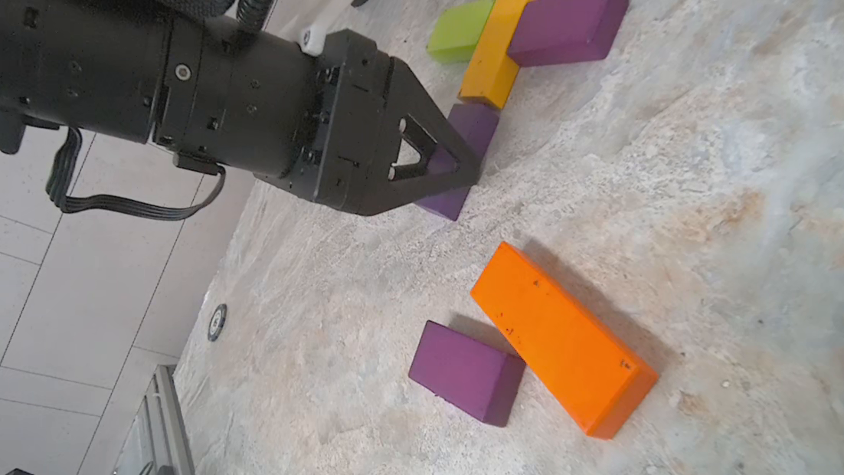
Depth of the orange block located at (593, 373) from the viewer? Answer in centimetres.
18.3 centimetres.

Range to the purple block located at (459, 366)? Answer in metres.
0.236 metres.

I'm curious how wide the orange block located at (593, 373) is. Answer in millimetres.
31 millimetres.

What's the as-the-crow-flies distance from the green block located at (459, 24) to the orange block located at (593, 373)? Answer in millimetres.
245 millimetres.

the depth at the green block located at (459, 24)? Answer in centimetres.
34.0 centimetres.

